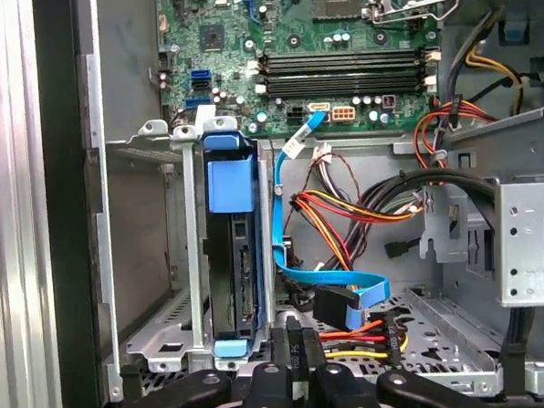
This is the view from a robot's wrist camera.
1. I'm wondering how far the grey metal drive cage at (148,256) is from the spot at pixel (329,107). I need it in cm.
19.6 cm
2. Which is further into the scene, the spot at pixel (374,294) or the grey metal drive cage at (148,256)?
The grey metal drive cage at (148,256)
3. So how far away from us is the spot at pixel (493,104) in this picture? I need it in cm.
32.1 cm
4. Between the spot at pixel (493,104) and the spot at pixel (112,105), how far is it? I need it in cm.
31.7 cm
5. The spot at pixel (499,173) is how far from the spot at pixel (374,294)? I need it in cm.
13.7 cm
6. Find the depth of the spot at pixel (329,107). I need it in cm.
31.5 cm
